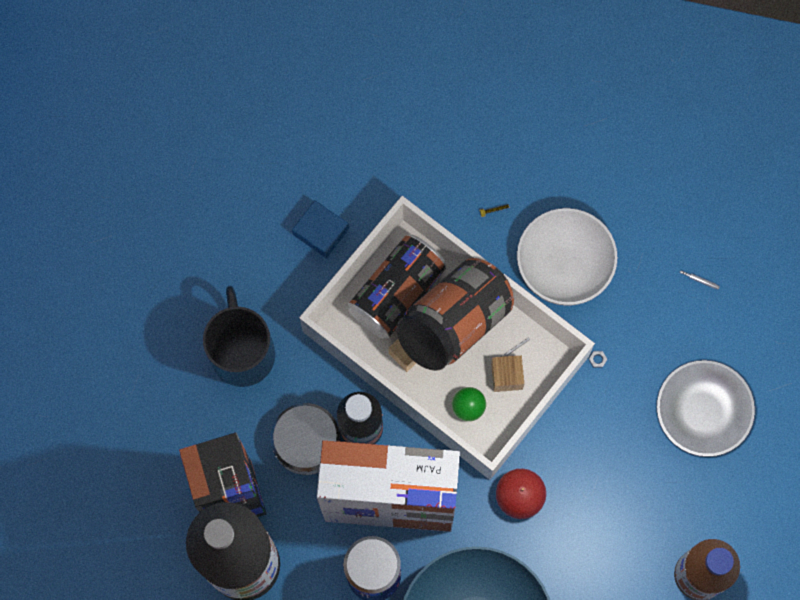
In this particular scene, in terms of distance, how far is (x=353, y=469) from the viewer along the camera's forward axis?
6.756 ft

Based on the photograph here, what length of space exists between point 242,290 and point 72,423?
0.27m

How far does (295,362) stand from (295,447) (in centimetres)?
11.9

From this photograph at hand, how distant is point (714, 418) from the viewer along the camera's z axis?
2.28m

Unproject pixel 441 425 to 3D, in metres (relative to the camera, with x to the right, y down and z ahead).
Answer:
(0.050, 0.151, 2.207)

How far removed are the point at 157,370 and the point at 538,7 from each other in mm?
690

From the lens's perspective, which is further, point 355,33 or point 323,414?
point 355,33

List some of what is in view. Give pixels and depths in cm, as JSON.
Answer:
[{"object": "jar", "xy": [455, 314], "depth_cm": 217.9}, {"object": "bowl", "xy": [567, 256], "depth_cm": 233.2}]

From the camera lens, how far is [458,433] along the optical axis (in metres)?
2.28

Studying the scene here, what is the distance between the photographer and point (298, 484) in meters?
2.27

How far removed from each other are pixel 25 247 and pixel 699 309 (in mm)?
860

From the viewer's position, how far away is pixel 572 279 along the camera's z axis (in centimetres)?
232.4

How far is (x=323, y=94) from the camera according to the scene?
94.18 inches

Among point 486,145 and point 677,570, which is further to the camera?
point 486,145

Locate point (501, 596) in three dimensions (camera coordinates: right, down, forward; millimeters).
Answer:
(123, 359, 2224)

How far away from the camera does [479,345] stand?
7.562 ft

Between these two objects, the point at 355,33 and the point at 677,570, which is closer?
the point at 677,570

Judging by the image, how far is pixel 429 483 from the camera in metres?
2.06
